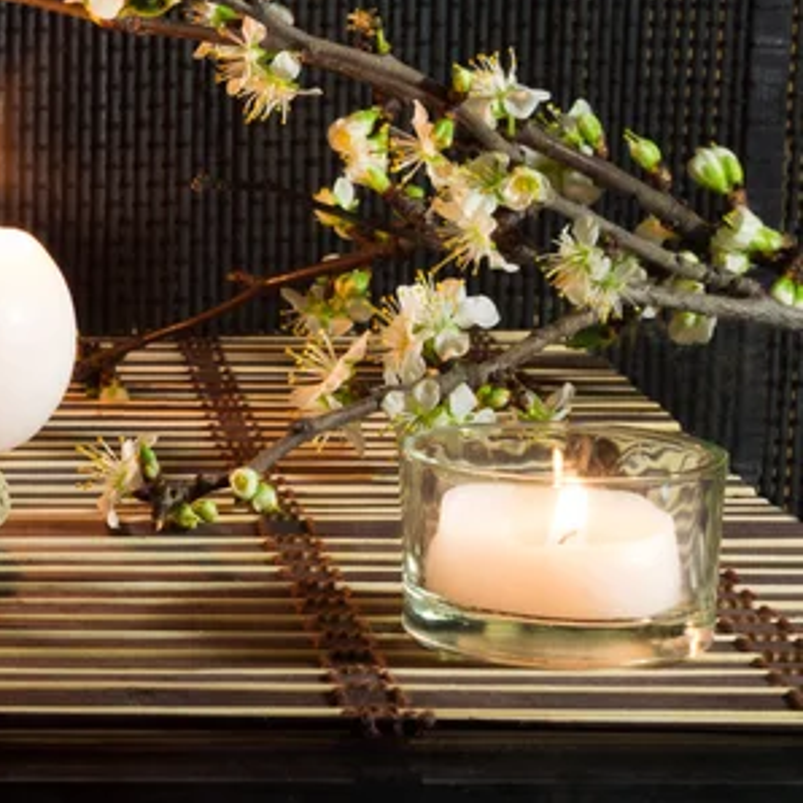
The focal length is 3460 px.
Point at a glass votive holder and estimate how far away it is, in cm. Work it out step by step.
Location: (561, 542)
Endpoints: (405, 537), (718, 551)
Size in the image = √((718 - 405)² + (551 - 537)²) = 313 px
True size ≈ 5.3 cm
Distance from the camera = focal length · true size / size in the image = 3460 · 5.3 / 313 = 58.6 cm
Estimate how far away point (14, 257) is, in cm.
71.7
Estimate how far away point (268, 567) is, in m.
0.64
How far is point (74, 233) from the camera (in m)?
0.89
